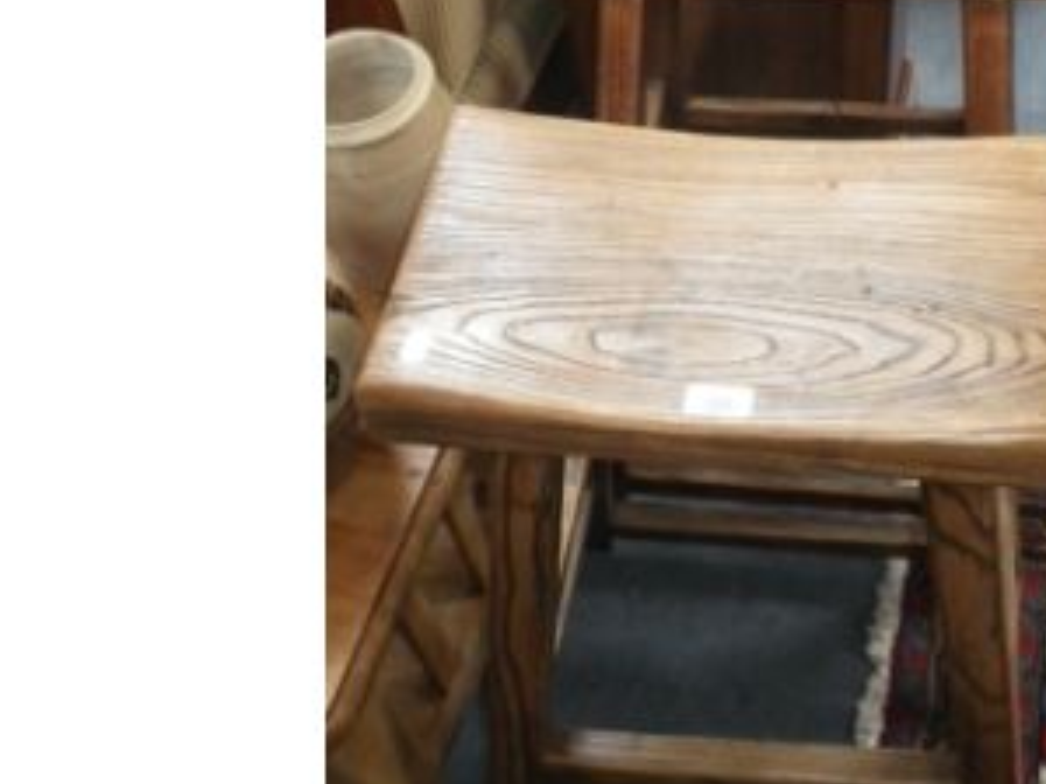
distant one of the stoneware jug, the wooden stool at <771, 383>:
The stoneware jug
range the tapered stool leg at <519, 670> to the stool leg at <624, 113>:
0.4m
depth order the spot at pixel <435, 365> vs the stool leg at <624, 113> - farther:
The stool leg at <624, 113>
